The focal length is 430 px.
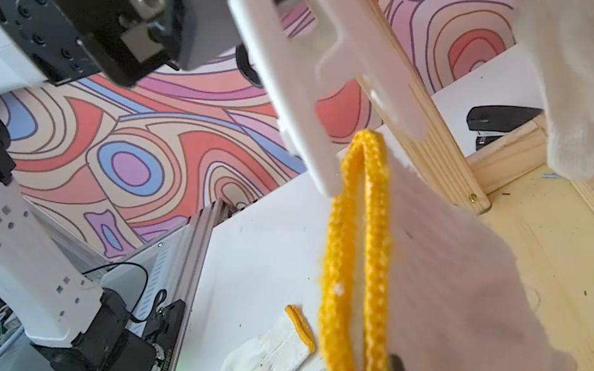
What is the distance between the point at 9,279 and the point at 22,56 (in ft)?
0.953

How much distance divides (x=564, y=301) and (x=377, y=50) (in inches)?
13.83

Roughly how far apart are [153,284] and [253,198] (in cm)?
21.5

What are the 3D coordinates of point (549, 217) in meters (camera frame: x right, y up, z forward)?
(0.244, -0.030, 0.384)

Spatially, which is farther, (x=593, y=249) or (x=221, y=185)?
(x=221, y=185)

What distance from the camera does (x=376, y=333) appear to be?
3.62 inches

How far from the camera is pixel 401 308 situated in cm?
11.9

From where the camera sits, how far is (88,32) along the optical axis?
14.7 centimetres

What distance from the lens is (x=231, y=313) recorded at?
62.9cm

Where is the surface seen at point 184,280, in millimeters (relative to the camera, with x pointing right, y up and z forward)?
(-174, -139, 768)

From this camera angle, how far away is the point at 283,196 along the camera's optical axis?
0.736m

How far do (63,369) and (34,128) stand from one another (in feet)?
1.295

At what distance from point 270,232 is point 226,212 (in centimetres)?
20.3

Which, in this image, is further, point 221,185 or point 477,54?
point 221,185

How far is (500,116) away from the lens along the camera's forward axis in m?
0.458

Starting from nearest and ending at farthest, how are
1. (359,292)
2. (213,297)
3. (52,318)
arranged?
1. (359,292)
2. (52,318)
3. (213,297)

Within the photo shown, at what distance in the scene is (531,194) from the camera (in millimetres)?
411

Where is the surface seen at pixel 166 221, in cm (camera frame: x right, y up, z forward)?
(-24.2, -5.8, 91.1)

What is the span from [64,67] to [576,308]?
39.3 centimetres

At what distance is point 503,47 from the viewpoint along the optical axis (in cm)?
66.2

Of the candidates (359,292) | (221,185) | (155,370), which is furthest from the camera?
(221,185)

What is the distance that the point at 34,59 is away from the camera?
0.883 feet
